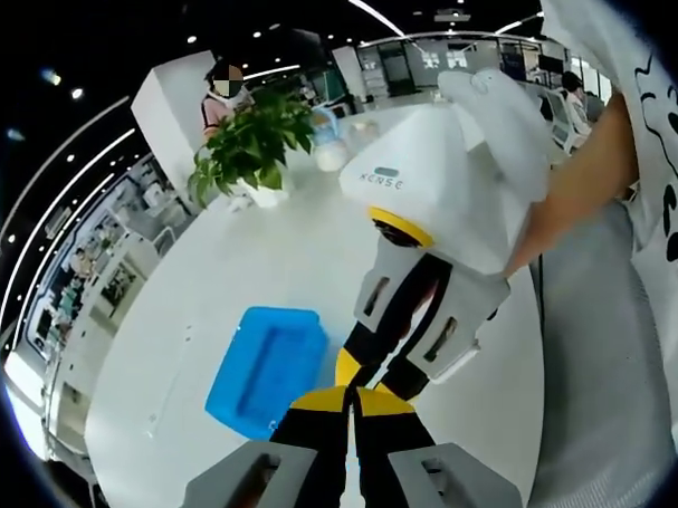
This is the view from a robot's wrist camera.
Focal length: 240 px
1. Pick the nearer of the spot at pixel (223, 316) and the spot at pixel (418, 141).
The spot at pixel (418, 141) is the nearer one.
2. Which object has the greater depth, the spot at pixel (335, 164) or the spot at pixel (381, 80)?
I'd go with the spot at pixel (381, 80).
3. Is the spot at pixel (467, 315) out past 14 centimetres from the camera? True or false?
false
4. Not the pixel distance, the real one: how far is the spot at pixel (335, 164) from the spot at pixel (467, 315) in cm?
Roughly 65.9 centimetres in a straight line.
